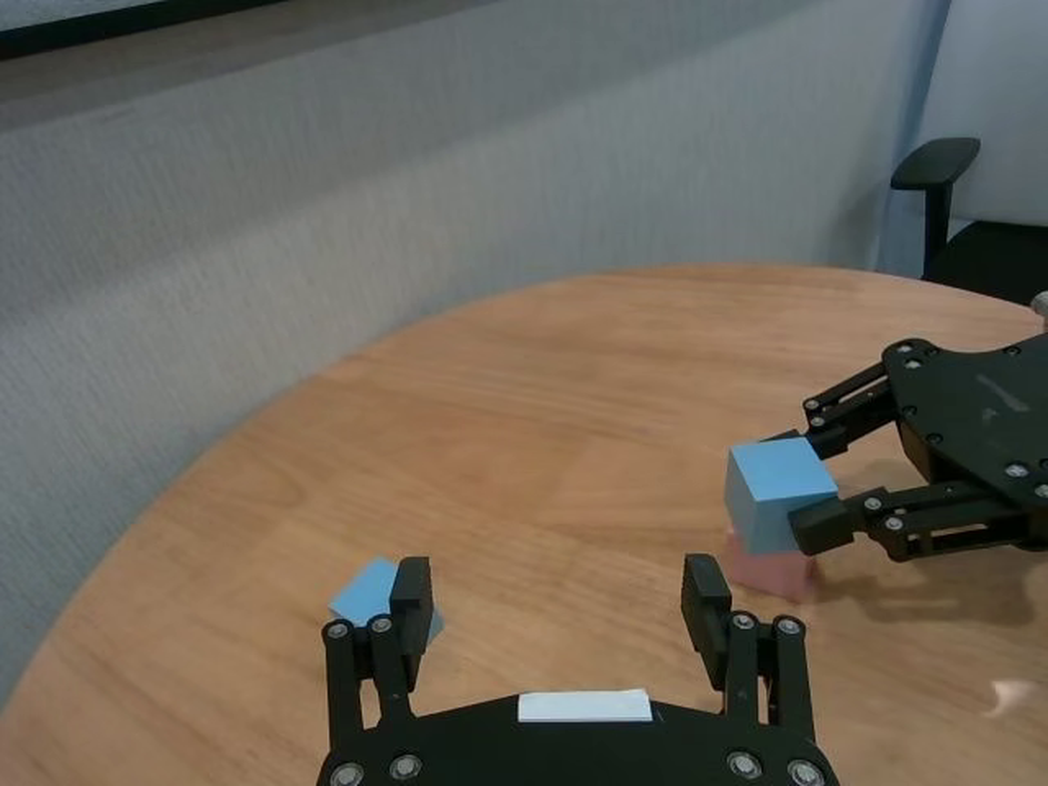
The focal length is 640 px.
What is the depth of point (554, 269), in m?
0.649
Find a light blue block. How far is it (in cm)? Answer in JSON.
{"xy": [776, 475], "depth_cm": 23.5}
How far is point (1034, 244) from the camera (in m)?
1.074
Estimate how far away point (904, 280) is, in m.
0.441
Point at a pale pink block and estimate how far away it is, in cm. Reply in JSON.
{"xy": [783, 573], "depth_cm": 25.4}
